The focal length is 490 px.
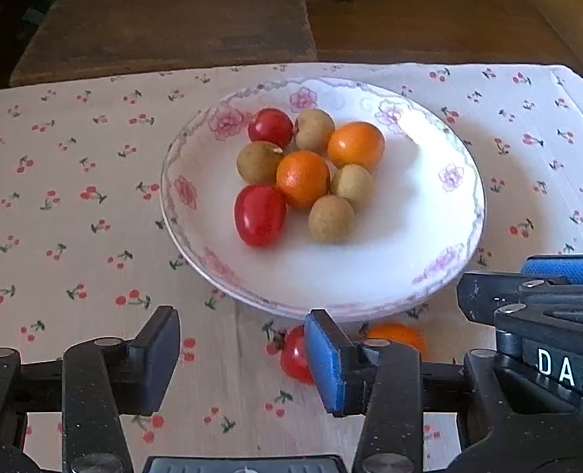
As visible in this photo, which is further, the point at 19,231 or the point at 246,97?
the point at 246,97

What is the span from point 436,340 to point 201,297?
12.9 cm

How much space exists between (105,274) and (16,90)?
0.23 m

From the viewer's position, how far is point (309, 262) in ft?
0.90

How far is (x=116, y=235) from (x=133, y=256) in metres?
0.02

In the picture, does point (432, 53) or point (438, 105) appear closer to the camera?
point (438, 105)

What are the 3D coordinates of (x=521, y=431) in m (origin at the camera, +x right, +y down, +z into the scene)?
(0.037, 0.031, 0.069)

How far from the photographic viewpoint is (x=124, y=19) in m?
0.43

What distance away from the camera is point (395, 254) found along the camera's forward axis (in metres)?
0.28

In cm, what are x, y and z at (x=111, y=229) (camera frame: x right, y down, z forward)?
(-11.0, -0.4, 29.0)

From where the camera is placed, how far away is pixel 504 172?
1.082 ft

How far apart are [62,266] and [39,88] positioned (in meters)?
0.20

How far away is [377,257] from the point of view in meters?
0.28

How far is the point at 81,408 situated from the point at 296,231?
21.8cm

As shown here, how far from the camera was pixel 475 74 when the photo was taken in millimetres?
391

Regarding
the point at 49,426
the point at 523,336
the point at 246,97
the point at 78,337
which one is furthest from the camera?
the point at 246,97

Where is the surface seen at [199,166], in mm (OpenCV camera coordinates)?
(-57, -43, 298)

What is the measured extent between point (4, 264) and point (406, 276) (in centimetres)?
23.6

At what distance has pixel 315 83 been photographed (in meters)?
0.34

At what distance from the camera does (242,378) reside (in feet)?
0.78

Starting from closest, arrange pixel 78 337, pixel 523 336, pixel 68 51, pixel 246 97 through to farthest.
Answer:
pixel 523 336, pixel 78 337, pixel 246 97, pixel 68 51

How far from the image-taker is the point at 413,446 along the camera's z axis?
0.07 meters

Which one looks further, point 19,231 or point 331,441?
point 19,231
